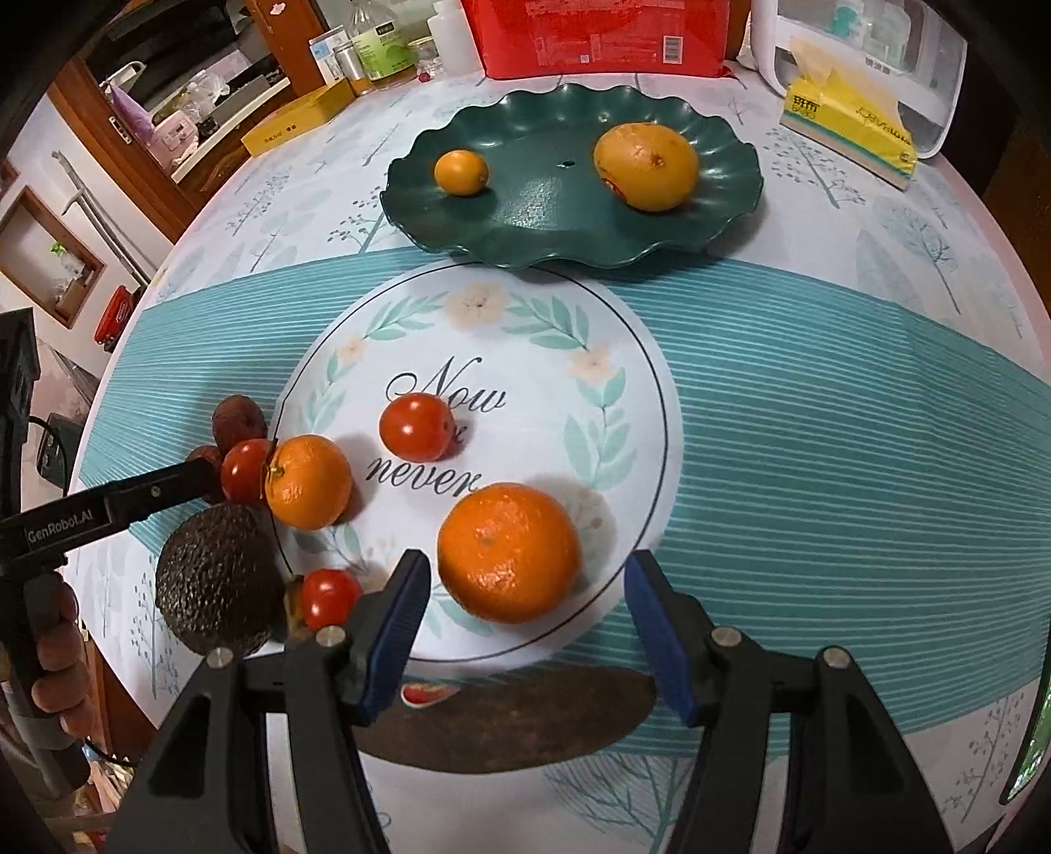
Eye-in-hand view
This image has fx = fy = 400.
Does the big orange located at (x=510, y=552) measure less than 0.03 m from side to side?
no
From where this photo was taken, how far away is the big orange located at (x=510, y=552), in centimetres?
~11 cm
